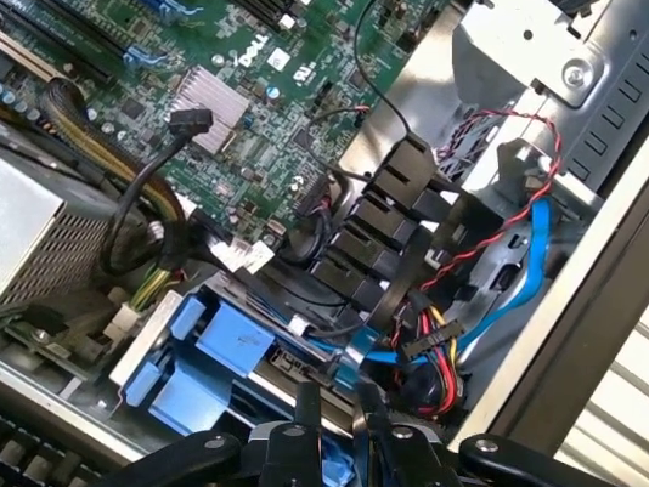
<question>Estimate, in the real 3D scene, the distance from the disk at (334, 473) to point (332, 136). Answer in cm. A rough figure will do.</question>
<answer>That's roughly 23 cm.</answer>
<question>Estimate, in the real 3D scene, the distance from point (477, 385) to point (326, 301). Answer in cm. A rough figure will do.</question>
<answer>That's roughly 15 cm.</answer>
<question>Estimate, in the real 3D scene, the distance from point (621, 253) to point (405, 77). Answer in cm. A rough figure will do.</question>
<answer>That's roughly 21 cm.</answer>
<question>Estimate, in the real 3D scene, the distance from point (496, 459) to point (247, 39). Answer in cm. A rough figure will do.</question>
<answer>That's roughly 32 cm.</answer>
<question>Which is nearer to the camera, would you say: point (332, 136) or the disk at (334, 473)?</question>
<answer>I'd say the disk at (334, 473).</answer>
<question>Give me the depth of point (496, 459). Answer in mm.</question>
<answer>Somewhere near 98 mm.</answer>
